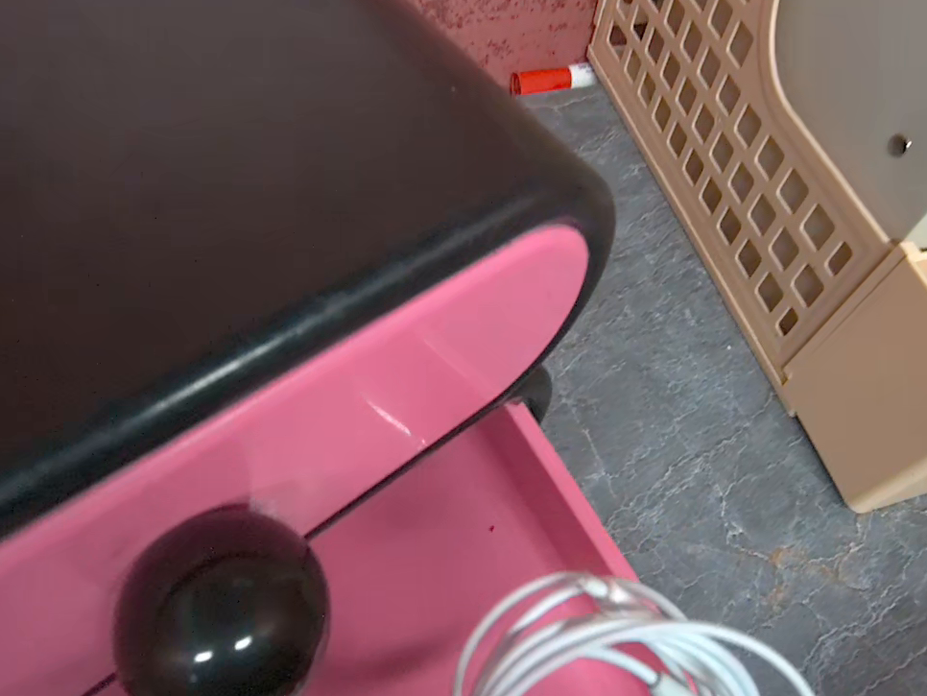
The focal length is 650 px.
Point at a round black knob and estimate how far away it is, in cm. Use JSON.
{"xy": [225, 608], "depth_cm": 8.8}
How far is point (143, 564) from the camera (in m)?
0.091
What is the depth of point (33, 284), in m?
0.084
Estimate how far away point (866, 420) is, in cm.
26.9
